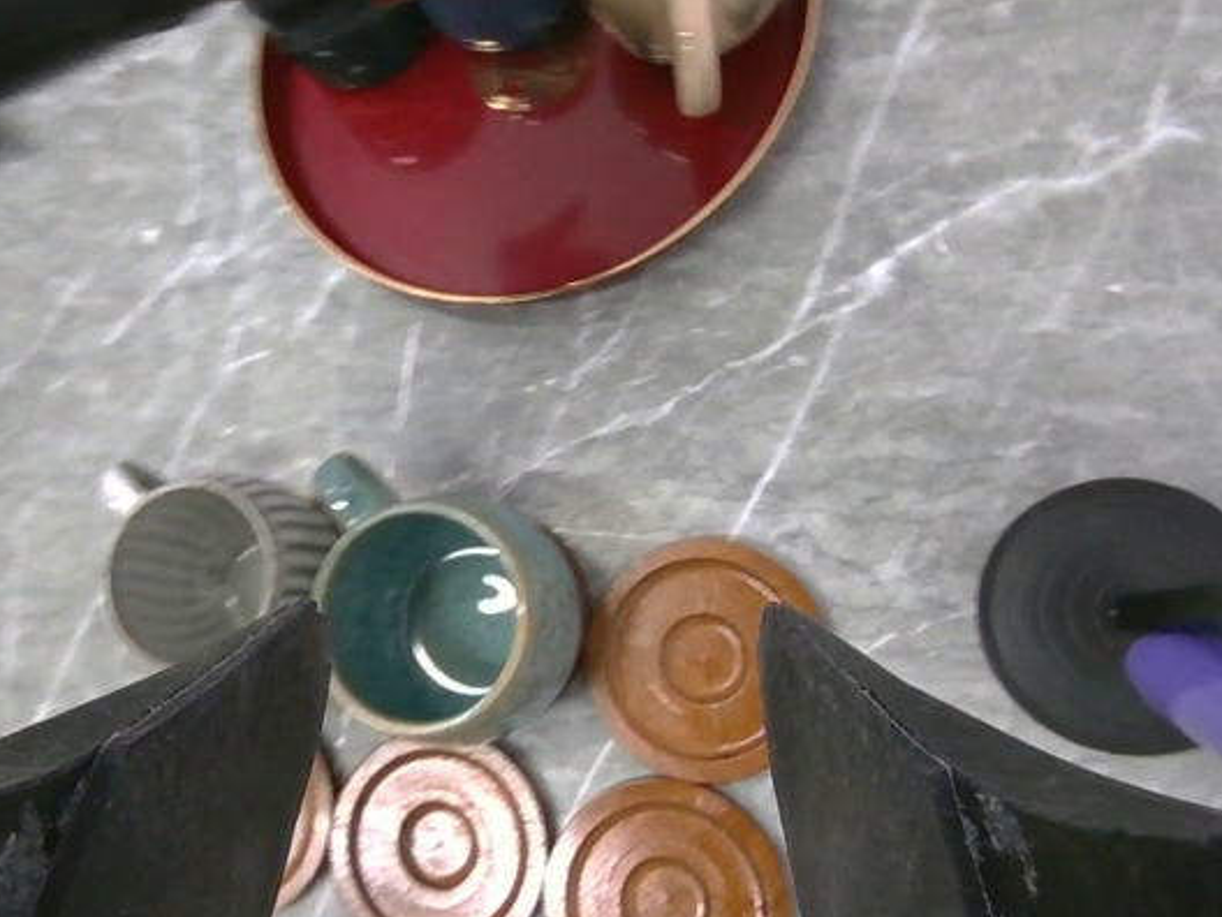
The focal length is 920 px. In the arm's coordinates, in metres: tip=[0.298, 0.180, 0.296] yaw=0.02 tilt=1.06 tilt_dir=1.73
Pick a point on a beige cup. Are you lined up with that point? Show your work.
Beige cup: at (681, 10)
Where the gripper would land, going straight down: (719, 648)
Error right in the picture ≈ 0.000 m
Error up in the picture ≈ 0.267 m
Picture right, in the arm's axes = (cos(yaw), sin(yaw)) = (cos(0.02), sin(0.02)) = (1.000, 0.020)
Picture up, in the arm's axes = (-sin(yaw), cos(yaw)) = (-0.020, 1.000)
Move = error right × picture right + error up × picture up = 0.000 × (1.000, 0.020) + 0.267 × (-0.020, 1.000) = (-0.005, 0.267) m
New position = tip + move = (0.298, 0.180) + (-0.005, 0.267) = (0.293, 0.447) m
Distance to move = √((-0.005)² + 0.267²) = 0.267 m
Lined up (within 0.02 m)? 0.267 ≥ 0.02, so no
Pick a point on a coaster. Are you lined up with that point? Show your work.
Coaster: at (665, 883)
Where the gripper would land, going straight down: (719, 648)
Error right in the picture ≈ -0.026 m
Error up in the picture ≈ -0.103 m
Picture right, in the arm's axes = (cos(yaw), sin(yaw)) = (cos(0.02), sin(0.02)) = (1.000, 0.020)
Picture up, in the arm's axes = (-sin(yaw), cos(yaw)) = (-0.020, 1.000)
Move = error right × picture right + error up × picture up = -0.026 × (1.000, 0.020) + (-0.103) × (-0.020, 1.000) = (-0.024, -0.104) m
New position = tip + move = (0.298, 0.180) + (-0.024, -0.104) = (0.274, 0.076) m
Distance to move = √((-0.024)² + (-0.104)²) = 0.107 m
Lined up (within 0.02 m)? 0.107 ≥ 0.02, so no
